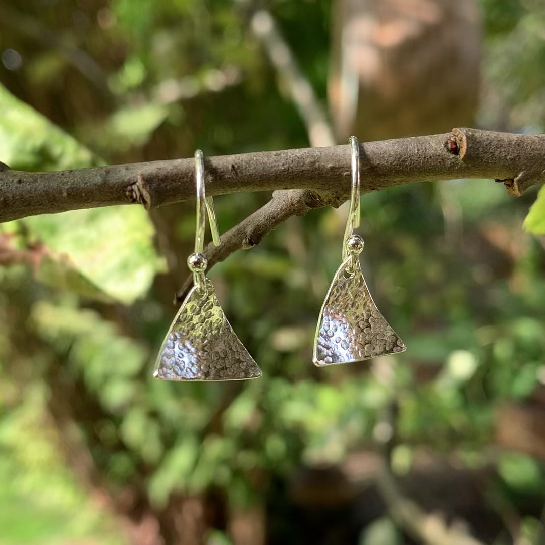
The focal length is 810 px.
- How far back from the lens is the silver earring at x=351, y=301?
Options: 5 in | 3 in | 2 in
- 5 in
